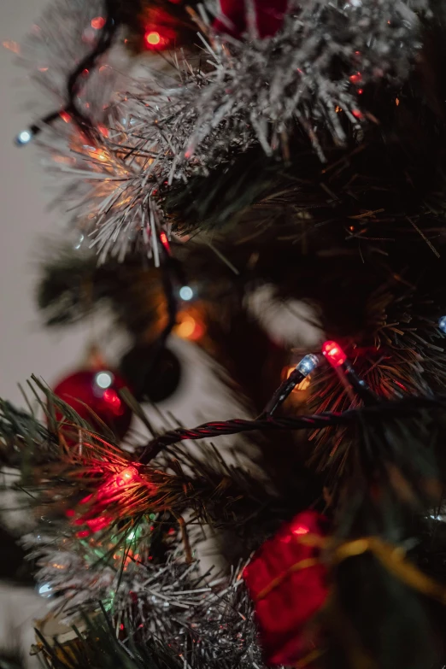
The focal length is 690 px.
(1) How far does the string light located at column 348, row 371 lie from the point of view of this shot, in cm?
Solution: The camera sees the string light located at column 348, row 371 at a depth of 31.4cm.
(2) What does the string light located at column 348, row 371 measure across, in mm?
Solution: Side to side, the width of the string light located at column 348, row 371 is about 7mm.
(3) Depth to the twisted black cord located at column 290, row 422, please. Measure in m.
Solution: In camera coordinates, the twisted black cord located at column 290, row 422 has a depth of 0.262m.
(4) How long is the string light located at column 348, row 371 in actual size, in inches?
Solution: The object referred to as the string light located at column 348, row 371 is roughly 1.4in long.
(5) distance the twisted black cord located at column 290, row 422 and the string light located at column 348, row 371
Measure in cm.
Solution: Straight-line distance, the twisted black cord located at column 290, row 422 to the string light located at column 348, row 371: 6.3cm.
